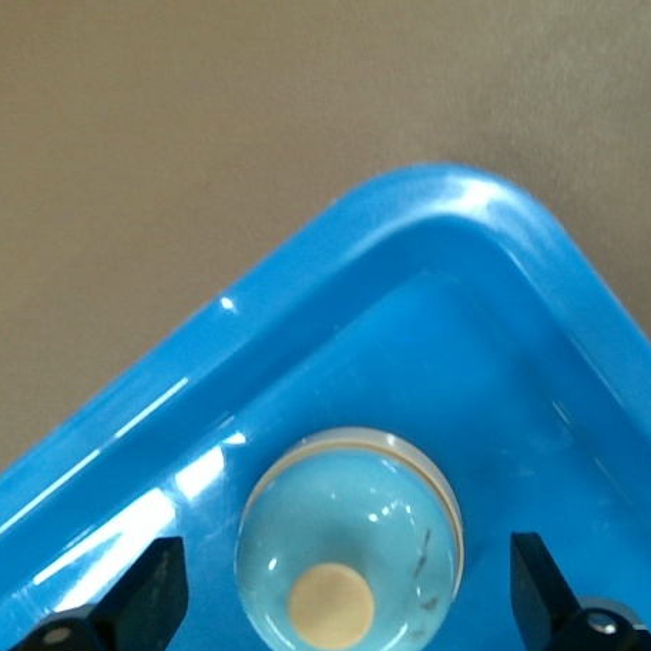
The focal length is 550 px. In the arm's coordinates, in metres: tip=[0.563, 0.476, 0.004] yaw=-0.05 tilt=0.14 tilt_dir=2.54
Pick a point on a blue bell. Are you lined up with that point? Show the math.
Blue bell: pixel (349, 560)
Going straight down, the gripper lands at: (348, 544)
Offset right in the image: about 0.006 m
Offset up in the image: about 0.009 m (measured parallel to the ground, though from here the point appears below the landing spot)
Image right, in the arm's axes = (cos(yaw), sin(yaw)) = (cos(-0.05), sin(-0.05)) = (0.999, -0.050)
Image up, in the arm's axes = (-sin(yaw), cos(yaw)) = (0.050, 0.999)
Move = offset right * image right + offset up * image up = 0.006 * (0.999, -0.050) + 0.009 * (0.050, 0.999) = (0.006, 0.009) m
Target = tip + move = (0.563, 0.476) + (0.006, 0.009) = (0.569, 0.485) m
Distance to move = sqrt(0.006^2 + 0.009^2) = 0.011 m
Lined up (within 0.02 m)? 0.011 < 0.02, so yes
